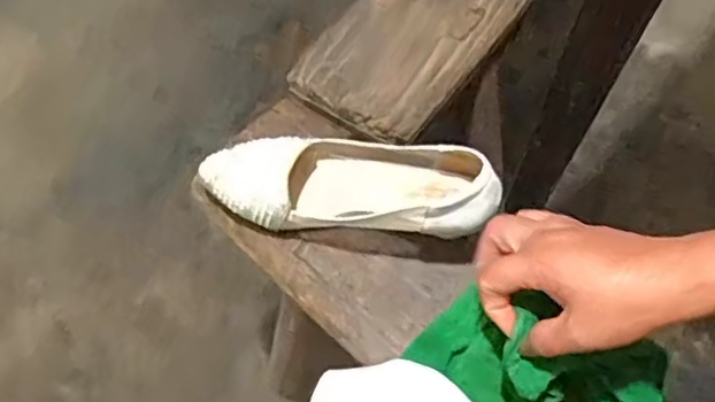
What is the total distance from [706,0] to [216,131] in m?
0.837

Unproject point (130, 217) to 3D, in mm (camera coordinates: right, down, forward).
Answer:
(-362, 27, 1136)

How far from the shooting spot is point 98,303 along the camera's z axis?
3.530 ft

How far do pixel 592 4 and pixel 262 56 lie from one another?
0.658 metres

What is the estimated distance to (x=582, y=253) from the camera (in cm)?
42.6

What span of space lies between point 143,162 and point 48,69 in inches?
9.72

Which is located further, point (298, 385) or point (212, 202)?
point (298, 385)

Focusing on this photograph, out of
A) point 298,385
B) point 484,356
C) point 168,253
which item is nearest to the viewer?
point 484,356

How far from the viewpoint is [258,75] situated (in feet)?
3.854

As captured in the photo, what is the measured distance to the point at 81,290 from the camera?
1.085 meters

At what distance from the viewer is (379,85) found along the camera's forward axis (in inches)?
25.10

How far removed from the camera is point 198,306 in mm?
1071

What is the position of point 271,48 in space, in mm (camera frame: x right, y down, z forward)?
(-140, -250, 1166)

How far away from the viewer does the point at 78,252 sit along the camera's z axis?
1112 millimetres

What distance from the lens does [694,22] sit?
1.220 m

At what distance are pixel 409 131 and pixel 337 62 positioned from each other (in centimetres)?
9.7

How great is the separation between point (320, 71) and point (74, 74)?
70.8 cm

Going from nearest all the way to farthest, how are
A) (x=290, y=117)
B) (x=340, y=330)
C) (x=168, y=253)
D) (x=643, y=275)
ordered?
(x=643, y=275), (x=340, y=330), (x=290, y=117), (x=168, y=253)

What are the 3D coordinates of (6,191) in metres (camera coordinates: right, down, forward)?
(-0.570, -0.016, 1.154)

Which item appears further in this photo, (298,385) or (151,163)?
(151,163)

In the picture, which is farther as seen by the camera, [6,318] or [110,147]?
[110,147]

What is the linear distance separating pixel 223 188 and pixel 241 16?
2.035ft

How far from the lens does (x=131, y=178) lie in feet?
3.791
